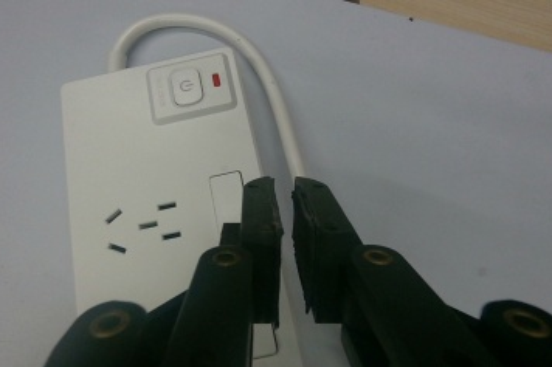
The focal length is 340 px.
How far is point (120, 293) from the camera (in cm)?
13.5
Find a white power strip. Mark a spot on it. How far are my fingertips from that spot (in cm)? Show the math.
Where the fingertips would meet: at (280, 211), depth ≈ 11.2 cm
White power strip: at (163, 161), depth ≈ 14.6 cm
Forward = object depth - fingertip depth = 14.6 - 11.2 = 3.4 cm
Right of the fingertips ≈ -4.8 cm
Down from the fingertips ≈ -1.9 cm
Total distance = √(forward² + right² + down²) = √(3.4² + (-4.8)² + (-1.9)²) = 6.2 cm
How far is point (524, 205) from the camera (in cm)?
15.5
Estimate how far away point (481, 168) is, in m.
0.16
